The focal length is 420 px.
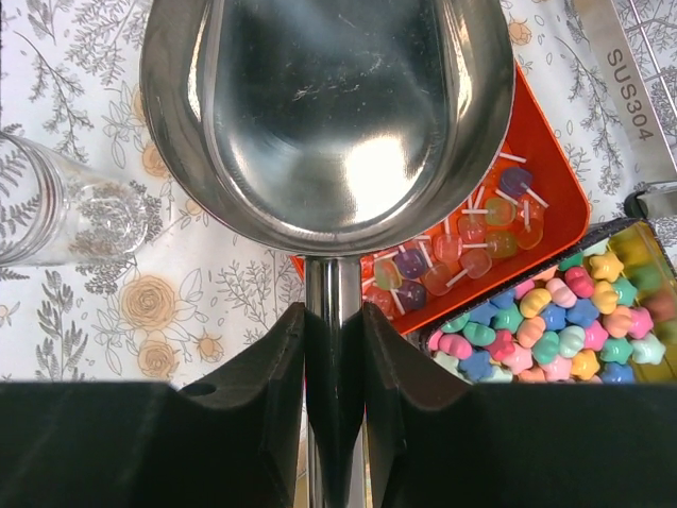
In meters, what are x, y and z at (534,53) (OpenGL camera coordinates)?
(0.152, 0.156, -0.323)

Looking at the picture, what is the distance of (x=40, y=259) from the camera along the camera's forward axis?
20.7cm

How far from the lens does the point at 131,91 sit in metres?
0.306

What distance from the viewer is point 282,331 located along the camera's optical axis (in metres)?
0.112

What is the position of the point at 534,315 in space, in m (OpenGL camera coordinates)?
(0.139, -0.044, -0.295)

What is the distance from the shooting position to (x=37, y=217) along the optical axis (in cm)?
18.6

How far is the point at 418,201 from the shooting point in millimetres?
141

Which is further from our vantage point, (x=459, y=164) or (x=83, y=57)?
(x=83, y=57)

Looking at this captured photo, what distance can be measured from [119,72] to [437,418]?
0.347 m

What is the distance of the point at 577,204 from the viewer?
0.881 feet

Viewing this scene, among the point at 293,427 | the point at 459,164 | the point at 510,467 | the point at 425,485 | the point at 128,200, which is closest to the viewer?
the point at 510,467

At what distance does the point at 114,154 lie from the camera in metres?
0.304

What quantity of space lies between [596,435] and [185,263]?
0.998 ft

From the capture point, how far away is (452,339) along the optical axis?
29.1 cm

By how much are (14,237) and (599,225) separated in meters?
0.341

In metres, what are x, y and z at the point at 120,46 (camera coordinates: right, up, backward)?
(-0.160, 0.153, -0.306)

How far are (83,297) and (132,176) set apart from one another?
0.094m

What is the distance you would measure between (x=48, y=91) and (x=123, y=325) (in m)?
0.179

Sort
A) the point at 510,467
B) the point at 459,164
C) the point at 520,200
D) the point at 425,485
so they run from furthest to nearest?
the point at 520,200
the point at 459,164
the point at 425,485
the point at 510,467

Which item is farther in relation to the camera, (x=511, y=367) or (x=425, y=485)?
(x=511, y=367)

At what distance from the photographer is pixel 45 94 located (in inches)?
11.90

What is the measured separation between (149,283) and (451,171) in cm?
24.4

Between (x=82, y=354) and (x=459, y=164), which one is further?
(x=82, y=354)
